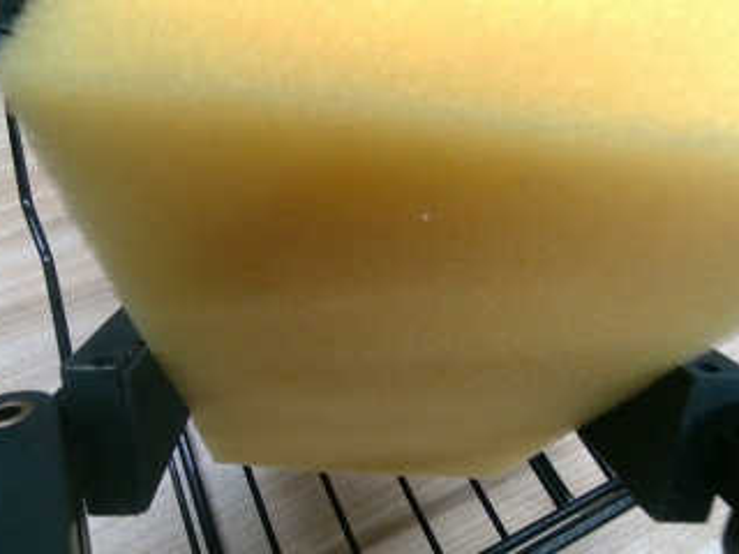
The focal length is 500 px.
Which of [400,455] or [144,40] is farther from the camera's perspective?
[400,455]

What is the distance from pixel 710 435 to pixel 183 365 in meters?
0.071

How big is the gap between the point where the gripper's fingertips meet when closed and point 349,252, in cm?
7.4

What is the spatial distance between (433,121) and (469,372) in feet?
0.127

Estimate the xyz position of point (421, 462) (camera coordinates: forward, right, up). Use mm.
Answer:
(96, 10, -35)

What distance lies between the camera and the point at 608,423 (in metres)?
0.082

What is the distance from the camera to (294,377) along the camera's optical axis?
0.063 m

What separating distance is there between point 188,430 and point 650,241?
15.8cm

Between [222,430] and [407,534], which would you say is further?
[407,534]

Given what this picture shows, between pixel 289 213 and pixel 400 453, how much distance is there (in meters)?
0.067

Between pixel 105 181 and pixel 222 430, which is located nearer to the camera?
pixel 105 181

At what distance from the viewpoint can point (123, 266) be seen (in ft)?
0.138

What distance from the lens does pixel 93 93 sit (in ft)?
0.090

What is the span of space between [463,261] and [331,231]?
0.011 metres

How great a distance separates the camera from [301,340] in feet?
0.178

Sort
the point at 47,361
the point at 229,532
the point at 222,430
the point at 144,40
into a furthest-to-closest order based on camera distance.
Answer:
the point at 47,361 > the point at 229,532 > the point at 222,430 > the point at 144,40

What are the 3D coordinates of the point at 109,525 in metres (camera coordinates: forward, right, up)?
(0.146, -0.080, -0.076)

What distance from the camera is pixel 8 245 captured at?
194 mm

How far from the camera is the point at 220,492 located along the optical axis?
0.510 feet

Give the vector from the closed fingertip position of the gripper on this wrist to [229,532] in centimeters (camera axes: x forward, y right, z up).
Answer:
(3.6, -4.2, -7.1)

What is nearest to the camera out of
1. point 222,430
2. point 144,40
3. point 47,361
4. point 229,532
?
point 144,40

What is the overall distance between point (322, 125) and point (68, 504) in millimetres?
46

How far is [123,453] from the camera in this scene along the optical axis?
2.61 inches

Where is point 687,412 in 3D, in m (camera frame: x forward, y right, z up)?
(0.070, 0.042, -0.018)

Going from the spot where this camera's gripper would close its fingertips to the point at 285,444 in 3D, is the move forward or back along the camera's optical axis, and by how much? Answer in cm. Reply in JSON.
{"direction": "back", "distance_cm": 2.6}

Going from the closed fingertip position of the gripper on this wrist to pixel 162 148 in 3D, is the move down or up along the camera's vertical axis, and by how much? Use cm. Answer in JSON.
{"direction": "up", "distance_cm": 1.6}

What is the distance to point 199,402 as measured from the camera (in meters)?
0.072
